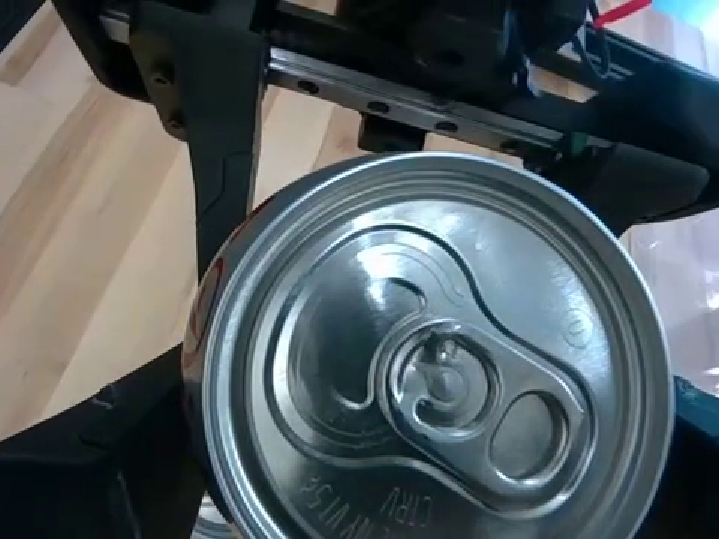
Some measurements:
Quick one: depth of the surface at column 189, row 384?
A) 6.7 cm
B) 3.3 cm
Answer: A)
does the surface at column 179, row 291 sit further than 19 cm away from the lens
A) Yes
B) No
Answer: A)
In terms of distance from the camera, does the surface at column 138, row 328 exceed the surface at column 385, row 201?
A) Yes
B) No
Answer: A)
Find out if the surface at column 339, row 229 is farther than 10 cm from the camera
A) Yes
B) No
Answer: B)
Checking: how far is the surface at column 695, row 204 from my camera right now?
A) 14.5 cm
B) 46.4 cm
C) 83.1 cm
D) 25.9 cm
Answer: A)
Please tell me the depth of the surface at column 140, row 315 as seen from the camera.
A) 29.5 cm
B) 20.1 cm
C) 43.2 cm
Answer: A)
